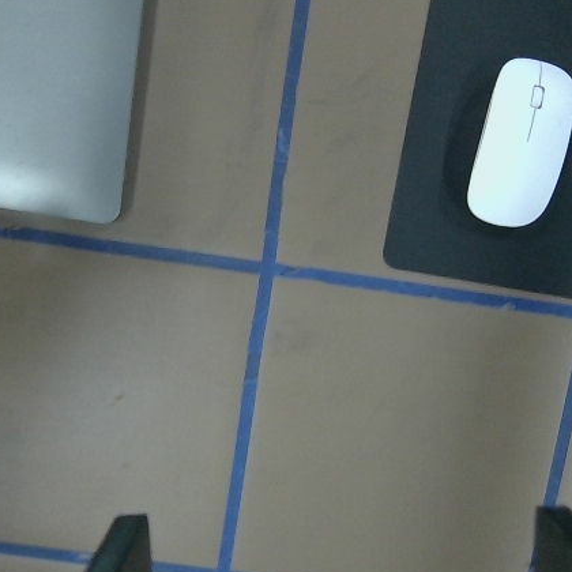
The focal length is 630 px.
Q1. How much length does the mouse seen at [531, 106] have? (in mm) Number only.
A1. 113

Q2. Determine the physical width of the mouse seen at [531, 106]. (in mm) Number only.
A2. 58

